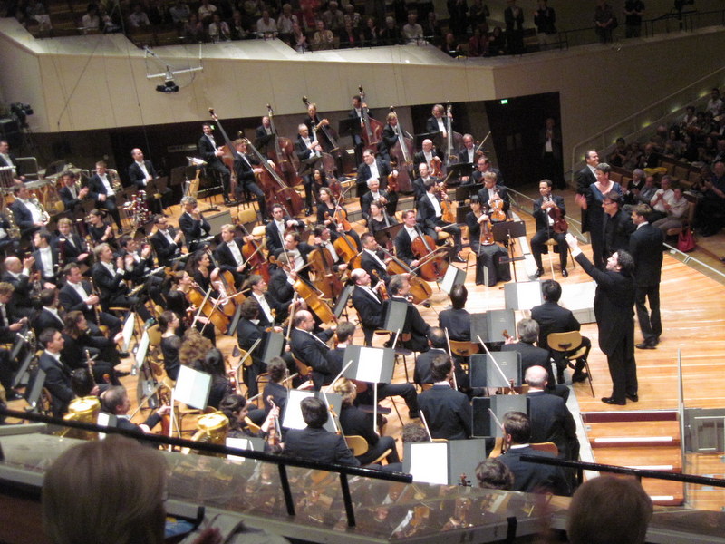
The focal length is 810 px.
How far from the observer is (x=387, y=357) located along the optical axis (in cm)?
585

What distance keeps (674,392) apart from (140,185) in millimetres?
8172

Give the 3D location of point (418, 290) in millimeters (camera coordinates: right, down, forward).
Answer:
(636, 212, 9211)

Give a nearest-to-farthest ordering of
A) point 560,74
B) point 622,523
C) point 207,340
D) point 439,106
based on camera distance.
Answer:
point 622,523
point 207,340
point 439,106
point 560,74

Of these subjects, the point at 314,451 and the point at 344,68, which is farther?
the point at 344,68

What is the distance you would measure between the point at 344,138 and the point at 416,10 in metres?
2.86

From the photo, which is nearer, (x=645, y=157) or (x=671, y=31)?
(x=645, y=157)

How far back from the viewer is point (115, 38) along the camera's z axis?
44.4ft

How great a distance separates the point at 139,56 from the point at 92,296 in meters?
6.69

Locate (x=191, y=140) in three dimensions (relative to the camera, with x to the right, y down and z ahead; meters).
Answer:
(-3.38, -2.61, 15.94)

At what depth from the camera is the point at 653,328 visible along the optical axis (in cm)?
781

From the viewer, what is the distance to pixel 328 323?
28.9 ft

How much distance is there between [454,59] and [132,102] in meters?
5.80

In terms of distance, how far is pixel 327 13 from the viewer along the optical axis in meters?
14.8

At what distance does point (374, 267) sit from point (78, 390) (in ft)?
12.0

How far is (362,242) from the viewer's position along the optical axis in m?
9.48

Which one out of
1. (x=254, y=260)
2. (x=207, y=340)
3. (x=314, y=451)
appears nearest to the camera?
(x=314, y=451)

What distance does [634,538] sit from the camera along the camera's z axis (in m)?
1.94

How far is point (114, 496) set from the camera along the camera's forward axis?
1751 millimetres

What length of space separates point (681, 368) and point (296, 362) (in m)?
3.48

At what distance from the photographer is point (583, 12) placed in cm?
1705

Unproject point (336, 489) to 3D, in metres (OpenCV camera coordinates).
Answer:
(-0.10, 0.86, 3.21)
